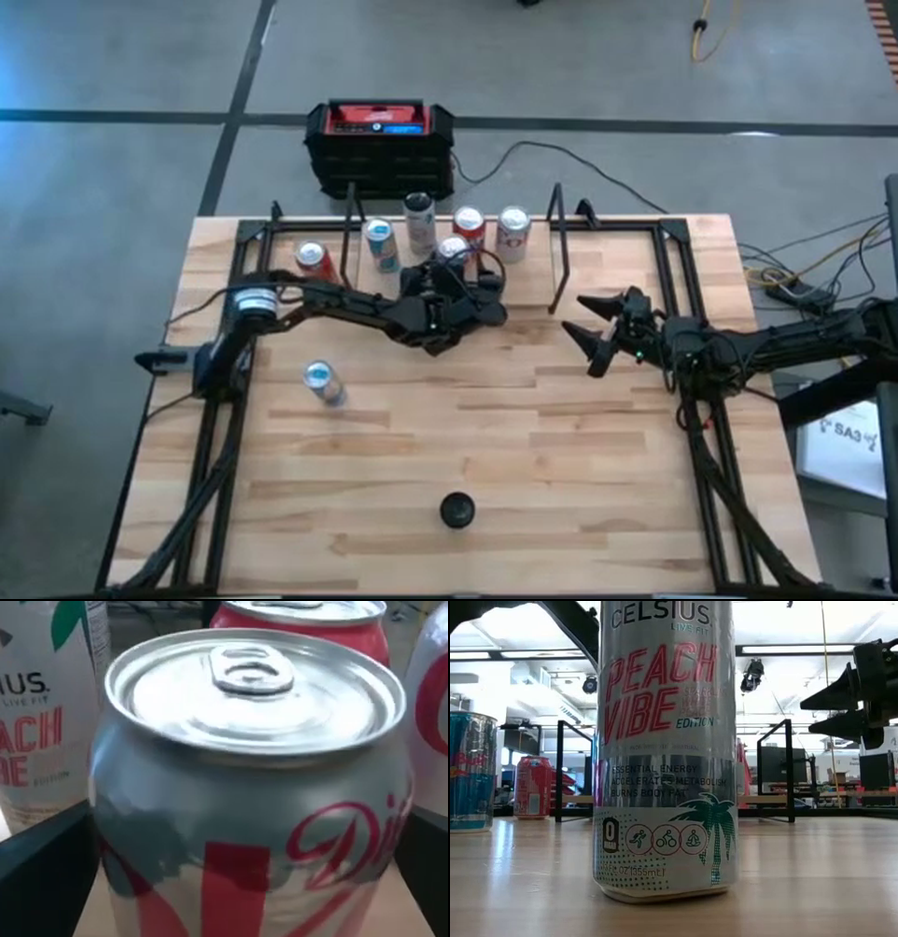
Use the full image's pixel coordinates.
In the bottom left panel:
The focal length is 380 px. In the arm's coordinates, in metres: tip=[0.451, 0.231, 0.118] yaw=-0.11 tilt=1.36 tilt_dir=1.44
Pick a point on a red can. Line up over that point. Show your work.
Red can: at (303, 611)
Spot straight below the gripper: (247, 815)
Error right in the picture ≈ 0.013 m
Error up in the picture ≈ 0.037 m
Picture right, in the arm's axes = (cos(yaw), sin(yaw)) = (cos(-0.11), sin(-0.11)) = (0.994, -0.110)
Picture up, in the arm's axes = (-sin(yaw), cos(yaw)) = (0.110, 0.994)
Move = error right × picture right + error up × picture up = 0.013 × (0.994, -0.110) + 0.037 × (0.110, 0.994) = (0.017, 0.035) m
New position = tip + move = (0.451, 0.231) + (0.017, 0.035) = (0.468, 0.266) m
Length of the move = √(0.017² + 0.035²) = 0.039 m
Lined up already (within 0.02 m)? 0.039 ≥ 0.02, so no
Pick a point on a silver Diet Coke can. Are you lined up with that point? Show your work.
Silver Diet Coke can: at (251, 787)
Spot straight below the gripper: (247, 815)
Error right in the picture ≈ -0.007 m
Error up in the picture ≈ -0.032 m (as if seen from straight overhead; perspective puts the point's pixel above the landing spot)
Picture right, in the arm's axes = (cos(yaw), sin(yaw)) = (cos(-0.11), sin(-0.11)) = (0.994, -0.110)
Picture up, in the arm's axes = (-sin(yaw), cos(yaw)) = (0.110, 0.994)
Move = error right × picture right + error up × picture up = -0.007 × (0.994, -0.110) + (-0.032) × (0.110, 0.994) = (-0.010, -0.031) m
New position = tip + move = (0.451, 0.231) + (-0.010, -0.031) = (0.441, 0.200) m
Length of the move = √((-0.010)² + (-0.031)²) = 0.033 m
Lined up (within 0.02 m)? 0.033 ≥ 0.02, so no
